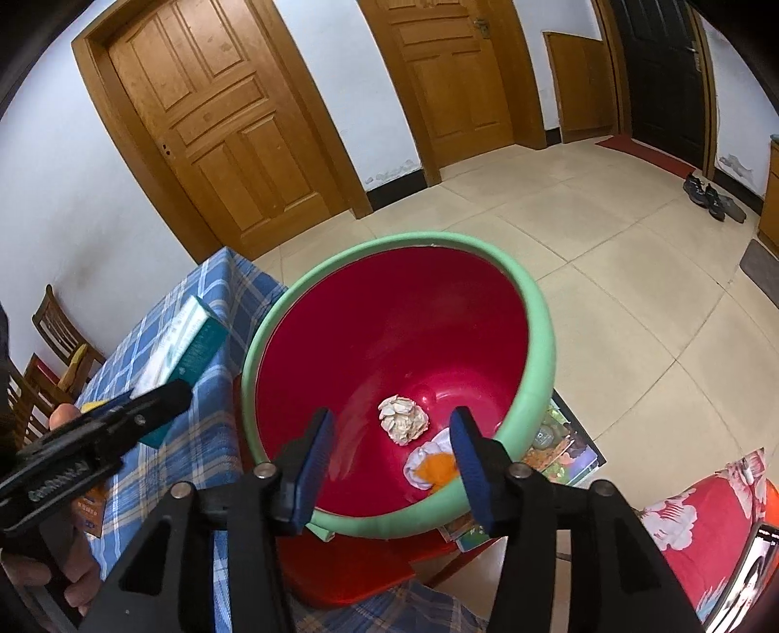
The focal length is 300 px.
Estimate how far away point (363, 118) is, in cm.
117.0
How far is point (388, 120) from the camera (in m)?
1.211
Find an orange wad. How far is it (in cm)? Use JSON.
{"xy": [438, 467], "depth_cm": 30.9}
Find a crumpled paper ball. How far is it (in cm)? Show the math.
Pixel: (403, 418)
Endpoints: (384, 399), (418, 437)
Span in pixels = √((418 - 384)² + (437 - 399)²) = 51 px
Actual span ≈ 6.9 cm
Depth = focal length × actual span / span in pixels = 300 × 6.9 / 51 = 40.6 cm
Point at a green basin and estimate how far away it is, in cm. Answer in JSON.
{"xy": [535, 311], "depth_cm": 14.8}
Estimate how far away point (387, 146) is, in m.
1.310
